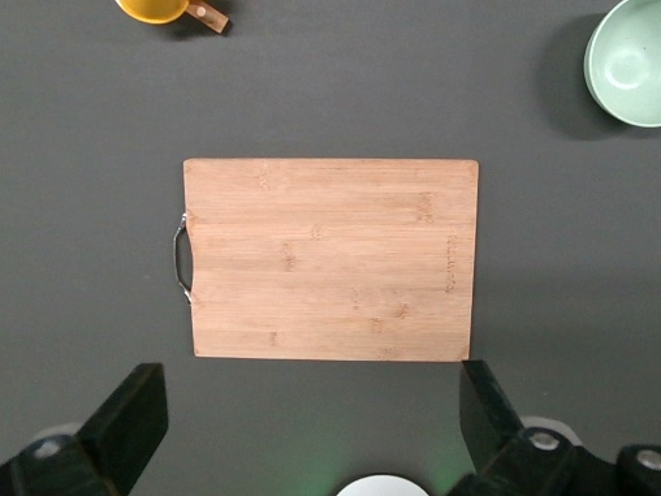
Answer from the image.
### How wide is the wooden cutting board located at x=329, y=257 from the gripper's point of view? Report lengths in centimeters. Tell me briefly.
Around 32.6cm across.

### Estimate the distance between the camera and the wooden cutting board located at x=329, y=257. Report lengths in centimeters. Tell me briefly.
It's about 58.3cm away.

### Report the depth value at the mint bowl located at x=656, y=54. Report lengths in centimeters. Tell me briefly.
It's roughly 53.6cm from the lens.

